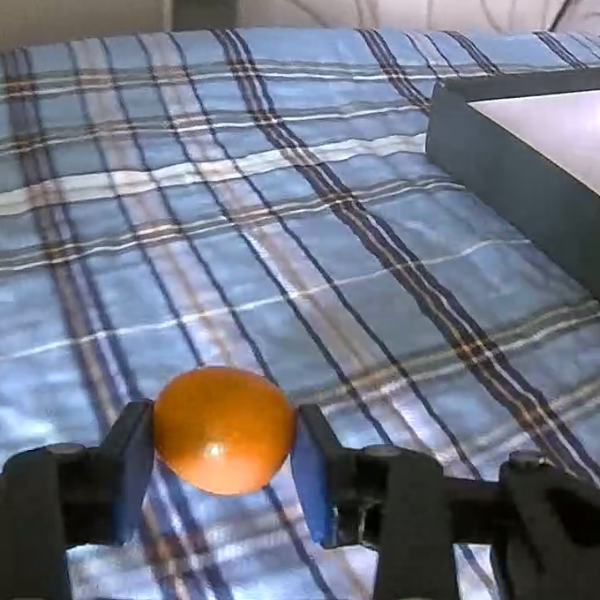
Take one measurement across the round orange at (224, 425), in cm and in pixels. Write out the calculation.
Actual size ≈ 2.9 cm
Opposite edges: (224, 366), (224, 494)
Apparent size = 494 - 366 = 128 px
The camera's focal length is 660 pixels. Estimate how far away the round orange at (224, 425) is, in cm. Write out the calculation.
Distance from the camera = focal length · actual size / apparent size = 660 · 2.9 / 128 = 15.0 cm
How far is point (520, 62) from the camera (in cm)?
44.3
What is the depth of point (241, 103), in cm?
35.2
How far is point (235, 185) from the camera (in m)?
0.303
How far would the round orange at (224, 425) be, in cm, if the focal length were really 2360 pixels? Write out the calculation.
Distance from the camera = focal length · actual size / apparent size = 2360 · 2.9 / 128 = 53.5 cm
